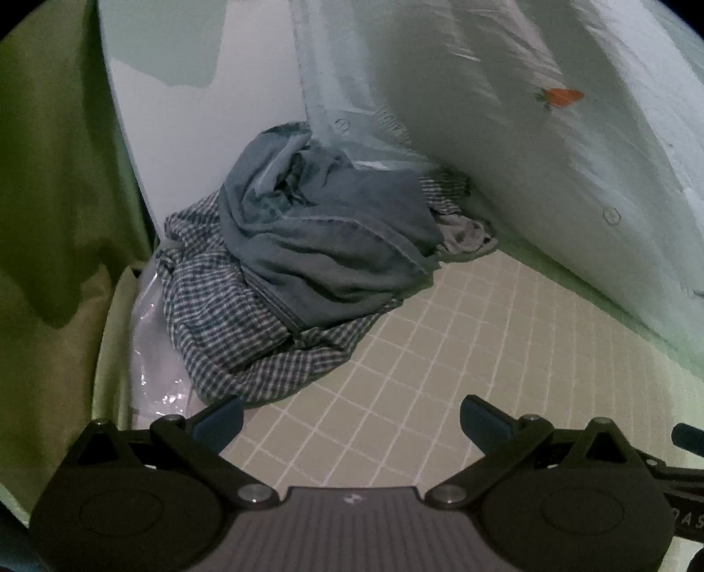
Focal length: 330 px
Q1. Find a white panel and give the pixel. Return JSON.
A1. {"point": [211, 115]}

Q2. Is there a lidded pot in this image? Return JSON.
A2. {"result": false}

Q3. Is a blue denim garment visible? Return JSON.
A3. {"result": true}

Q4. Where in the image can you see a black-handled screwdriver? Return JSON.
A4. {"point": null}

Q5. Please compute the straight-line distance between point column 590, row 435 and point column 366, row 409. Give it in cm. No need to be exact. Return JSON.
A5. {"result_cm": 28}

